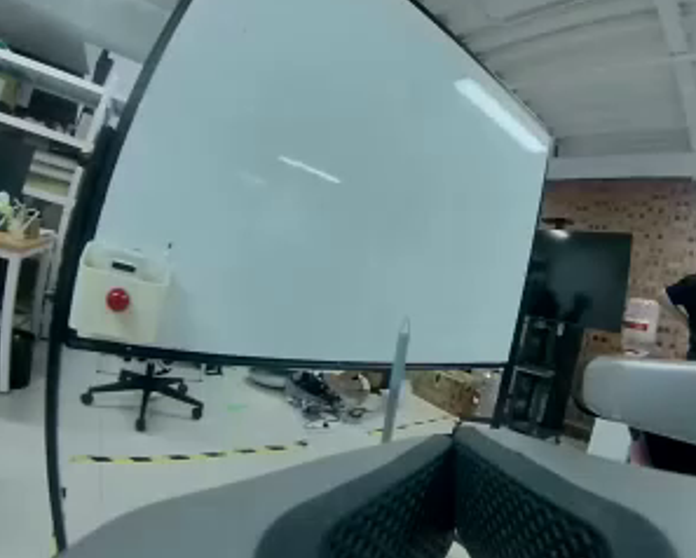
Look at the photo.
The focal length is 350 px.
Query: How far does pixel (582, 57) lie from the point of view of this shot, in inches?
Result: I'd estimate 65.2 inches.
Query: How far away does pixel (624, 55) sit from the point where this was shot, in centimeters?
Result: 146.0 centimeters from the camera.
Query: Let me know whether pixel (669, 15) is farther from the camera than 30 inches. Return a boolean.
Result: True
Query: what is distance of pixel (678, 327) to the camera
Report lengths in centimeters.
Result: Around 173.9 centimeters.
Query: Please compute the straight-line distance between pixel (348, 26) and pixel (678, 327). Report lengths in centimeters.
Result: My estimate is 268.2 centimeters.
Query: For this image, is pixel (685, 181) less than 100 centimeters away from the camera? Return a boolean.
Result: False
